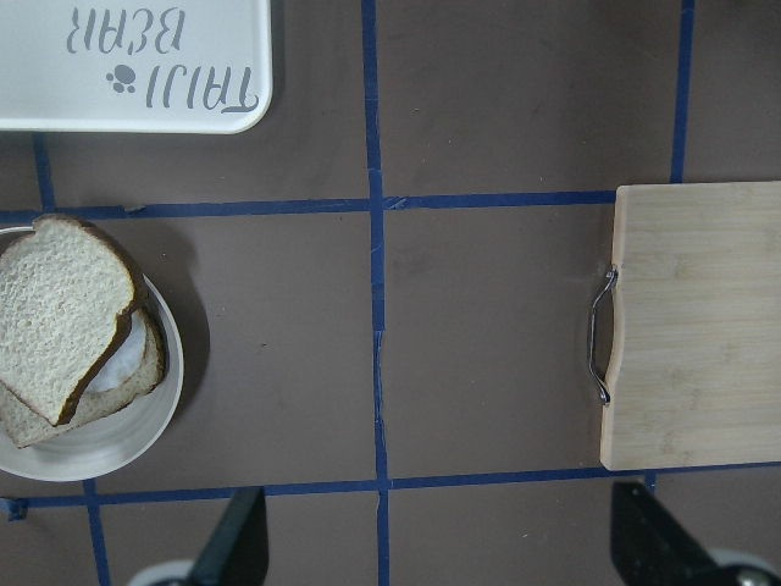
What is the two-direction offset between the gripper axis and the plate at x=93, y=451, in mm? Left 252 millimetres, down 100 millimetres.
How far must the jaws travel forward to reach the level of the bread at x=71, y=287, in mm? 238 millimetres.
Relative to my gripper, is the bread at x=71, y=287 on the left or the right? Left.
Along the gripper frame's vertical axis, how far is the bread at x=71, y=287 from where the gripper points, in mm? Up 35 millimetres.
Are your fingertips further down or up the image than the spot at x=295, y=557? Up.
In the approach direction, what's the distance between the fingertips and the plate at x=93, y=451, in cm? 28.2 centimetres.
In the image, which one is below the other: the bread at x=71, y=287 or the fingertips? The fingertips.
